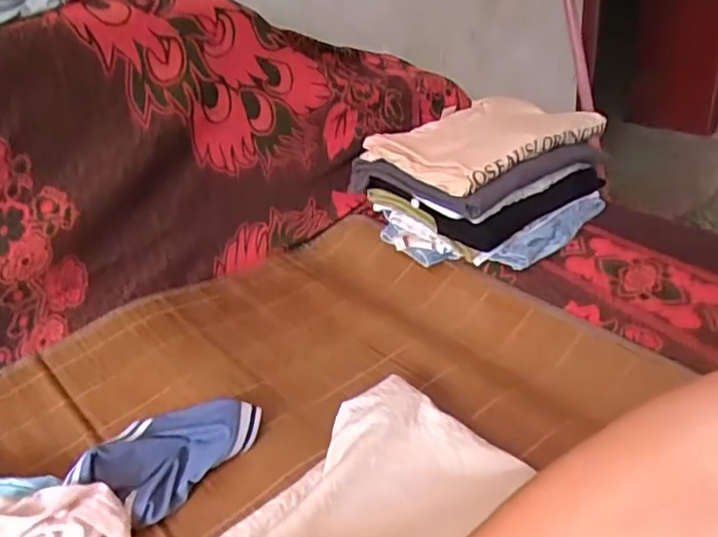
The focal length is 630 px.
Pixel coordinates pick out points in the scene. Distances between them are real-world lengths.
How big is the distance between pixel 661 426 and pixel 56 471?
1.831ft

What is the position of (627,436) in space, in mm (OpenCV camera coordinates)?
(104, 65, 247)

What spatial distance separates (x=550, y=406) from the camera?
645mm

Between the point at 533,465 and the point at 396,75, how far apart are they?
71.3cm

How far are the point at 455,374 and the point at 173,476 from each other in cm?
29.2

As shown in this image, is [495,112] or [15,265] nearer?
[15,265]

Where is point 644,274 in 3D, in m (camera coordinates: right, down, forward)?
(0.340, 0.007, 0.756)

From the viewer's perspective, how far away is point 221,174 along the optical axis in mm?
868

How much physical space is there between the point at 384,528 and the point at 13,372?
481mm

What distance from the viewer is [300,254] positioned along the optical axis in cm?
93.4

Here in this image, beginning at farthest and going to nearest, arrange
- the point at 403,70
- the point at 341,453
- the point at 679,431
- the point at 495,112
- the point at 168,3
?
the point at 403,70
the point at 495,112
the point at 168,3
the point at 341,453
the point at 679,431

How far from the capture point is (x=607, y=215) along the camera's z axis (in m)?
0.873

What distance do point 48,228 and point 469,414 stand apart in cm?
51.2

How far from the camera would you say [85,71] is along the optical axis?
0.736 meters

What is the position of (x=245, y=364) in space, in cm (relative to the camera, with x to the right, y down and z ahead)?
(-12.6, 10.6, 70.3)

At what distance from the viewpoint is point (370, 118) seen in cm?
100.2

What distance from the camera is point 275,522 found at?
0.508 m

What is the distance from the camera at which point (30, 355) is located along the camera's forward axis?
747 mm

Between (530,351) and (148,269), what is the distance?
19.14 inches

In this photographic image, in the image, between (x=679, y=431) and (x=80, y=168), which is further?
(x=80, y=168)

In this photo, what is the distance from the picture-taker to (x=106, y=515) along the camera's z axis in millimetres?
512

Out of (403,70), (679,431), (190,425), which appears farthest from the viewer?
(403,70)

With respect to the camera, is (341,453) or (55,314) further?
(55,314)
